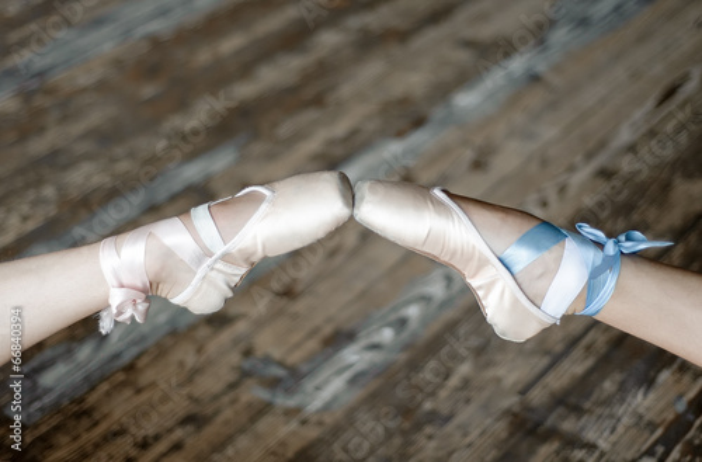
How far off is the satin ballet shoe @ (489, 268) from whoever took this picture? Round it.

90 centimetres

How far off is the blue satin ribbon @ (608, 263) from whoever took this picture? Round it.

89 centimetres

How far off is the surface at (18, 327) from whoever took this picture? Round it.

87 centimetres

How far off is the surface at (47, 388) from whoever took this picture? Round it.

105 centimetres

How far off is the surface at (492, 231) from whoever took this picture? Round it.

89 centimetres

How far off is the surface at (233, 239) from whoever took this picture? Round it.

88 centimetres

